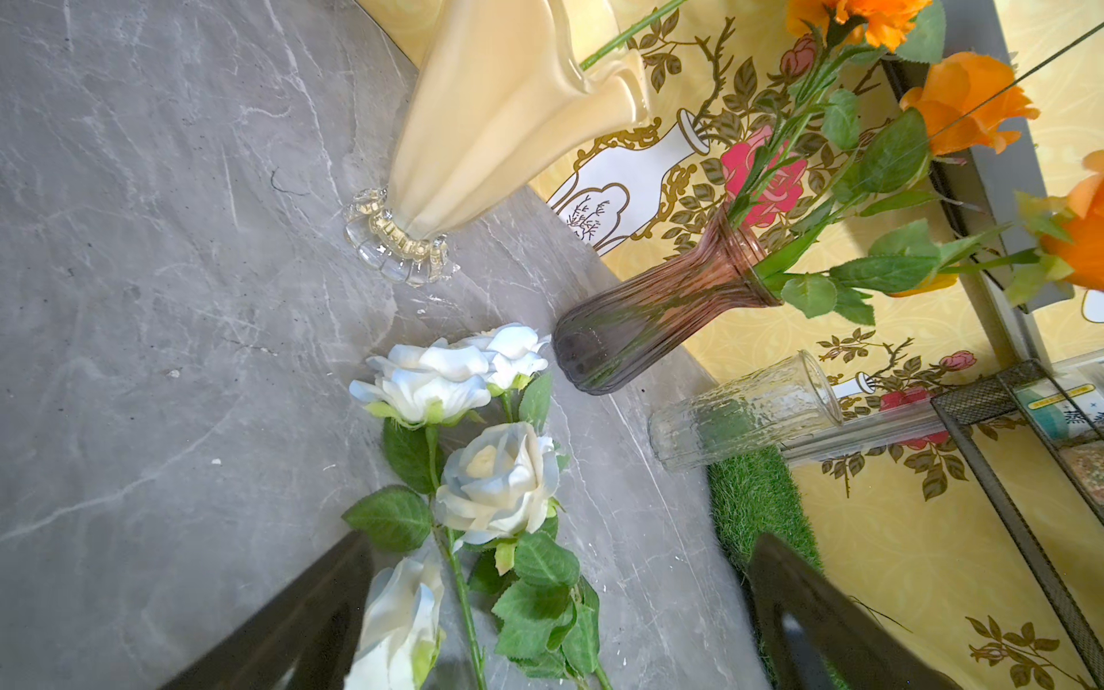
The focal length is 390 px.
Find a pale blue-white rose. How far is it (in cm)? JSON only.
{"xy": [500, 478], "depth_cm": 22.3}
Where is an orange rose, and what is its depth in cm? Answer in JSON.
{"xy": [968, 77], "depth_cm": 27.0}
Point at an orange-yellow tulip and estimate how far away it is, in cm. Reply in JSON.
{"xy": [887, 32], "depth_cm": 22.2}
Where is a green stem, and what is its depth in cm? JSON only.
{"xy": [611, 46], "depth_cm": 26.3}
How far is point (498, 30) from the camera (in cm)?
18.6
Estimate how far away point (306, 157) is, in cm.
31.9
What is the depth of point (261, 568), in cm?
19.9
